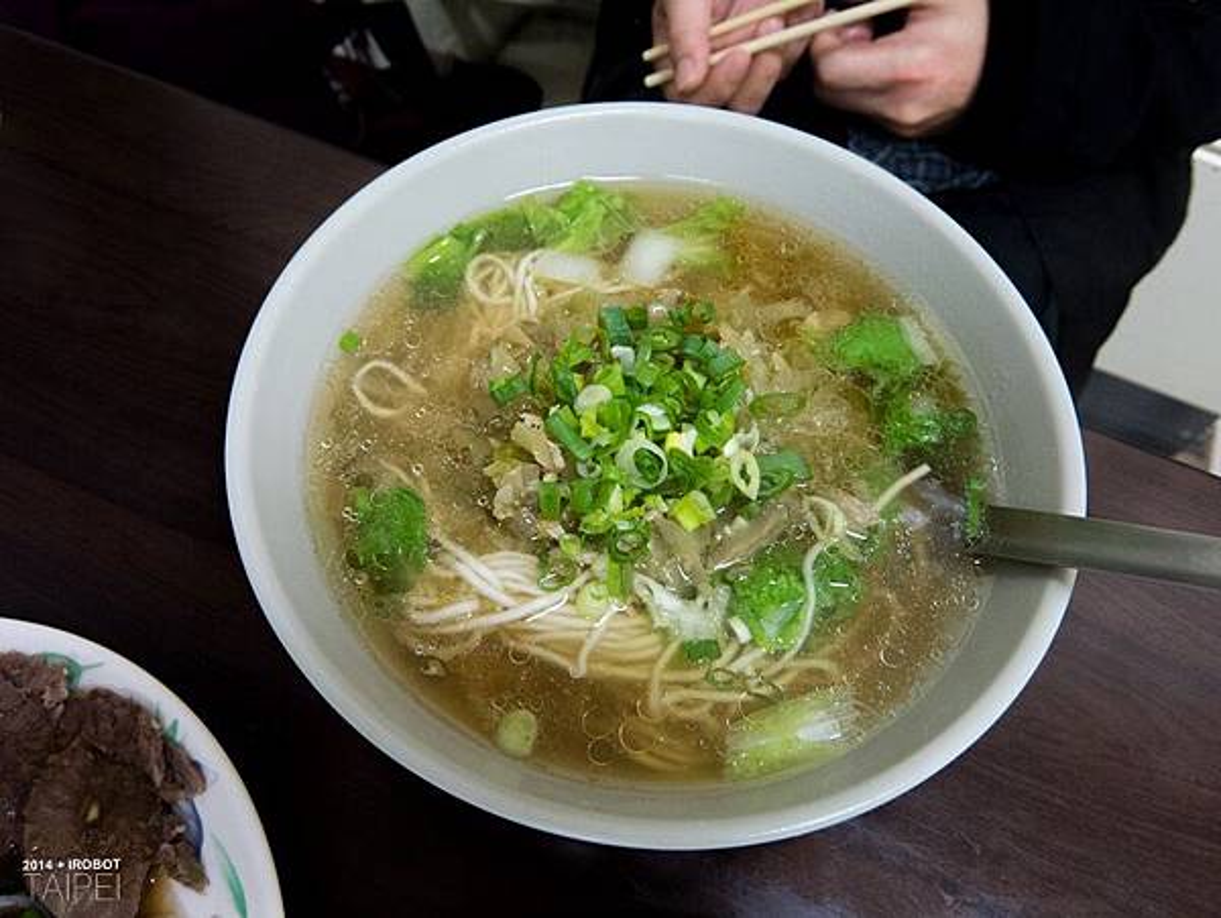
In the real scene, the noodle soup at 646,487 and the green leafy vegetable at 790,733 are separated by 7 centimeters, point to point.
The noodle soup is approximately 17 centimeters in width.
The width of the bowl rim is 18 centimeters.
